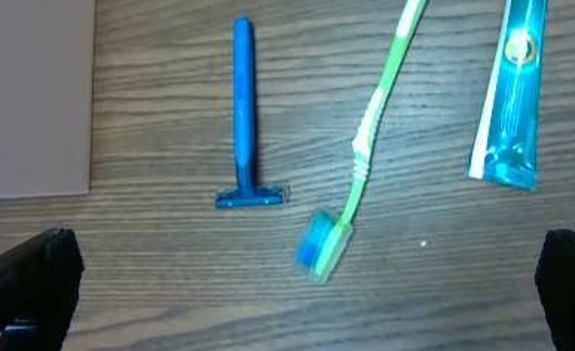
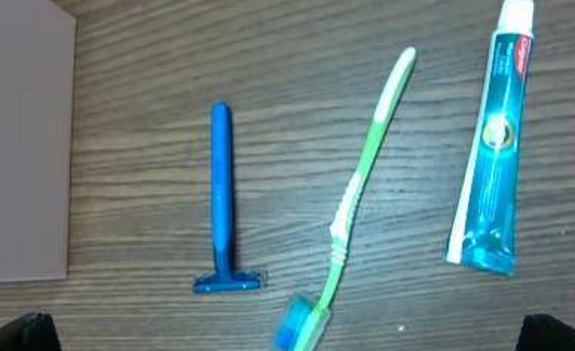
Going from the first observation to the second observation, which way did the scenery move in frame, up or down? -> Down
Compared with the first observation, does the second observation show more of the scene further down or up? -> Up
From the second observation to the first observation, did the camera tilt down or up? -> Down
